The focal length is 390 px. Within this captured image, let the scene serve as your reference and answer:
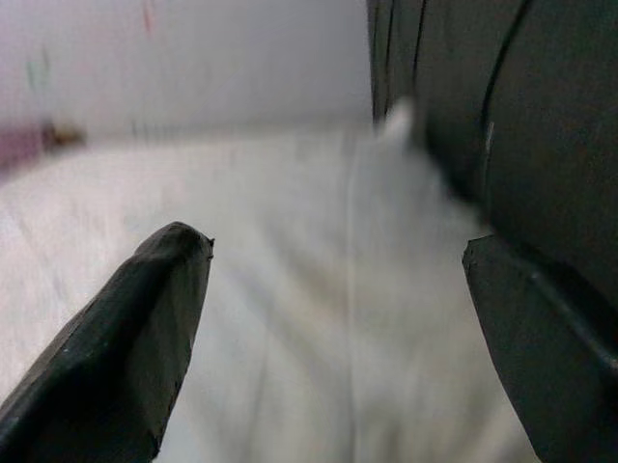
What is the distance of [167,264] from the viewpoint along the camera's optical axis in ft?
0.246

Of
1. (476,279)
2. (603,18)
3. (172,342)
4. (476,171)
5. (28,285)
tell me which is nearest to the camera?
(172,342)

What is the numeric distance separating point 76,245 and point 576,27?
0.679 metres

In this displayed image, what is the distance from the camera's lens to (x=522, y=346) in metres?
0.077

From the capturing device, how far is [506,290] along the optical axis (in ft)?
0.267

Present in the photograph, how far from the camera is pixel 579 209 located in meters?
0.210

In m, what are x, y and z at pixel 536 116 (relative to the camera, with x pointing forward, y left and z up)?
(0.249, -0.144, 0.072)

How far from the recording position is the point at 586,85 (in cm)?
20.1

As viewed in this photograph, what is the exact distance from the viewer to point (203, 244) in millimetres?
97

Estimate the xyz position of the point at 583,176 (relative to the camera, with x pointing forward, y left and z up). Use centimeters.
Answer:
(20.6, -14.4, 2.8)

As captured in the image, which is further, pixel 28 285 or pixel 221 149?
pixel 221 149

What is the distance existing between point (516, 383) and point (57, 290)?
56.2 centimetres

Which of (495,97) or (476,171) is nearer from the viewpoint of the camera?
(495,97)

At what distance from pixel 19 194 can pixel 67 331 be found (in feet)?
3.470

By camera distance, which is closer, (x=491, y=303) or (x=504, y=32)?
(x=491, y=303)

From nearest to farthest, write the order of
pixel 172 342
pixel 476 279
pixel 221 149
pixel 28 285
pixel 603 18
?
pixel 172 342 → pixel 476 279 → pixel 603 18 → pixel 28 285 → pixel 221 149

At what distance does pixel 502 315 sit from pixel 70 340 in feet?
0.267

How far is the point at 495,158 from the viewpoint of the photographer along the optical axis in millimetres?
313

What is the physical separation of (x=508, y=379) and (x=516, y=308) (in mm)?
17

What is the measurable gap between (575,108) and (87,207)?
0.820 metres

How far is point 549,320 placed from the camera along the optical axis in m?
0.068

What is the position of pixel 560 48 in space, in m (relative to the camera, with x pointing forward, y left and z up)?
(0.222, -0.142, 0.103)

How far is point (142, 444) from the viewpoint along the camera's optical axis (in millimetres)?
66
